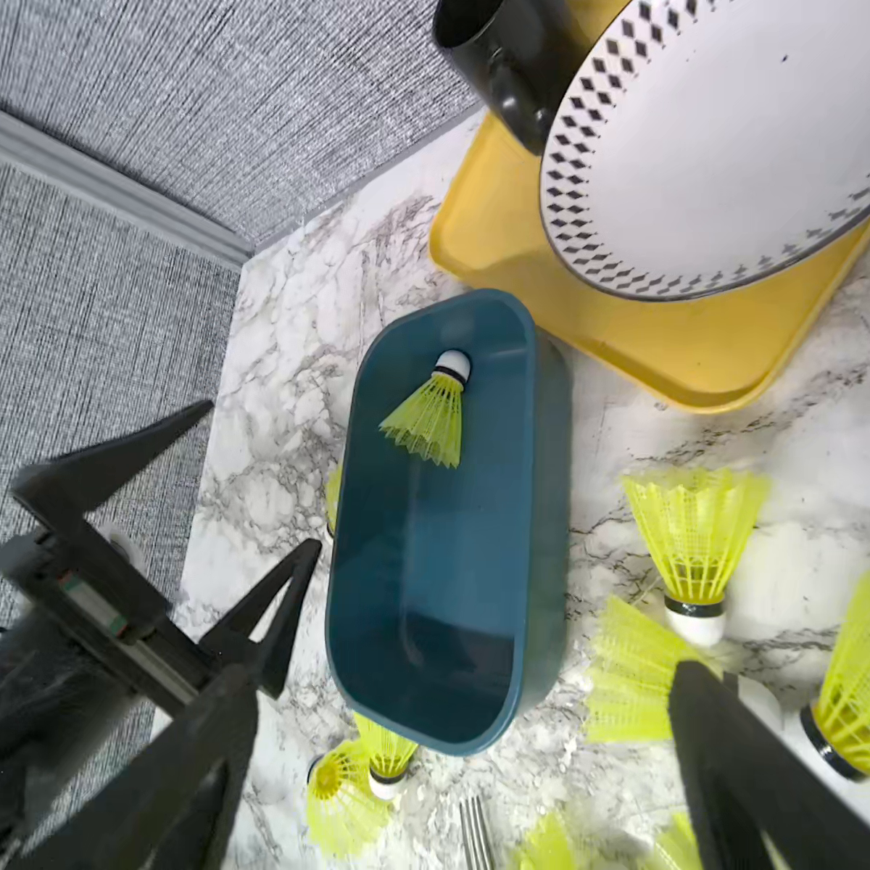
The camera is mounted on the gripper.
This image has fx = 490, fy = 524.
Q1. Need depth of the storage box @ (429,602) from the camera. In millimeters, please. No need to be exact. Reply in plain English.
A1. Seen from the camera, the storage box @ (429,602) lies at a depth of 362 mm.

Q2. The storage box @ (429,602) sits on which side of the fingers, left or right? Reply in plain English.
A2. The storage box @ (429,602) lies to the gripper's left.

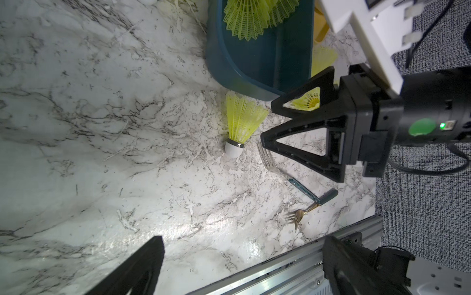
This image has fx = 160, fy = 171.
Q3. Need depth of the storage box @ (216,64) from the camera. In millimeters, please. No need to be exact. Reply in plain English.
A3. Seen from the camera, the storage box @ (216,64) lies at a depth of 201 mm.

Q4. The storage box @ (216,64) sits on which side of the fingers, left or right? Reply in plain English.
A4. The storage box @ (216,64) lies to the gripper's left.

